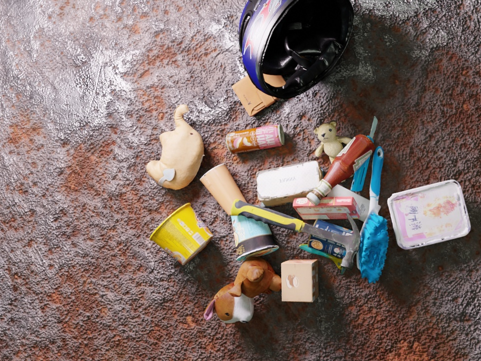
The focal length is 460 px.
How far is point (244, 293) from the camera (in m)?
1.08
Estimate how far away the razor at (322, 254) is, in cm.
116.4
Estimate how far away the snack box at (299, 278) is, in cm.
113.8
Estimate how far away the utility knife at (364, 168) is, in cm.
116.0
